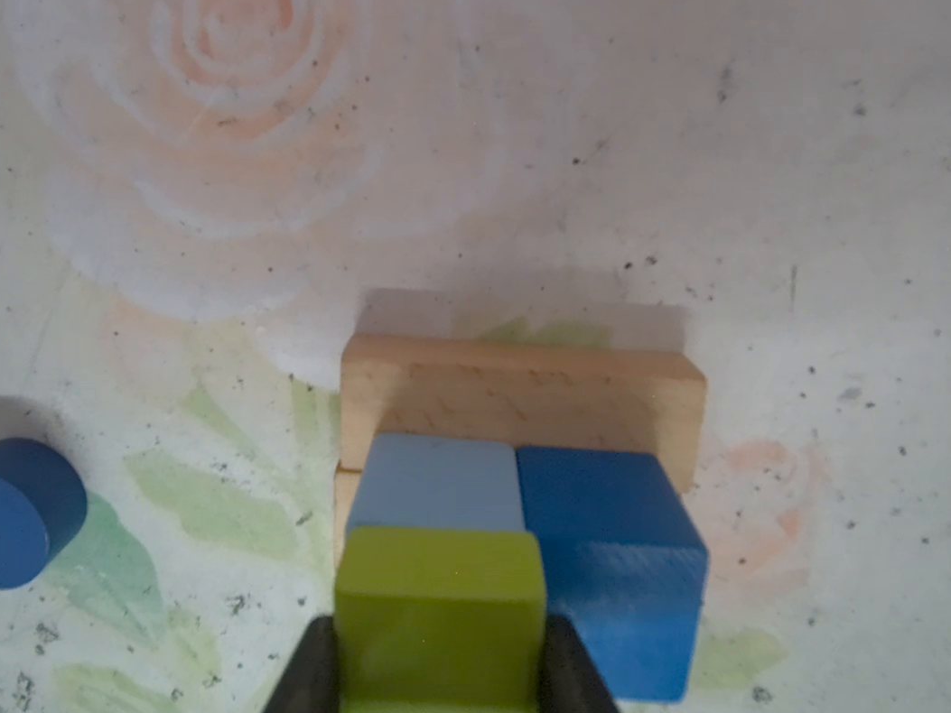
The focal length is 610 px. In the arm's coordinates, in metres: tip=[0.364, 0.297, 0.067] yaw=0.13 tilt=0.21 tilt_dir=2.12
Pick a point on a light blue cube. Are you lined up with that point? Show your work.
Light blue cube: at (434, 481)
Going straight down, the gripper lands at: (431, 654)
Gap right in the image ≈ -0.002 m
Gap up in the image ≈ 0.014 m
Image right, in the arm's axes = (cos(yaw), sin(yaw)) = (cos(0.13), sin(0.13)) = (0.992, 0.130)
Image up, in the arm's axes = (-sin(yaw), cos(yaw)) = (-0.130, 0.992)
Move = gap right × image right + gap up × image up = -0.002 × (0.992, 0.130) + 0.014 × (-0.130, 0.992) = (-0.004, 0.014) m
Target = tip + move = (0.364, 0.297) + (-0.004, 0.014) = (0.360, 0.311) m
Distance to move = √((-0.004)² + 0.014²) = 0.015 m
Lined up (within 0.02 m)? 0.015 < 0.02, so yes
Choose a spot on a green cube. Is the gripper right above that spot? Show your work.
Green cube: at (441, 597)
Going straight down, the gripper lands at: (431, 654)
Gap right in the image ≈ 0.002 m
Gap up in the image ≈ 0.015 m
Image right, in the arm's axes = (cos(yaw), sin(yaw)) = (cos(0.13), sin(0.13)) = (0.992, 0.130)
Image up, in the arm's axes = (-sin(yaw), cos(yaw)) = (-0.130, 0.992)
Move = gap right × image right + gap up × image up = 0.002 × (0.992, 0.130) + 0.015 × (-0.130, 0.992) = (0.000, 0.015) m
Target = tip + move = (0.364, 0.297) + (0.000, 0.015) = (0.364, 0.312) m
Distance to move = √(0.000² + 0.015²) = 0.015 m
Lined up (within 0.02 m)? 0.015 < 0.02, so yes
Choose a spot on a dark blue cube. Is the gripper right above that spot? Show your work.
Dark blue cube: at (603, 511)
Going straight down, the gripper lands at: (431, 654)
Gap right in the image ≈ 0.029 m
Gap up in the image ≈ 0.011 m
Image right, in the arm's axes = (cos(yaw), sin(yaw)) = (cos(0.13), sin(0.13)) = (0.992, 0.130)
Image up, in the arm's axes = (-sin(yaw), cos(yaw)) = (-0.130, 0.992)
Move = gap right × image right + gap up × image up = 0.029 × (0.992, 0.130) + 0.011 × (-0.130, 0.992) = (0.027, 0.015) m
Target = tip + move = (0.364, 0.297) + (0.027, 0.015) = (0.391, 0.312) m
Distance to move = √(0.027² + 0.015²) = 0.031 m
Lined up (within 0.02 m)? 0.031 ≥ 0.02, so no
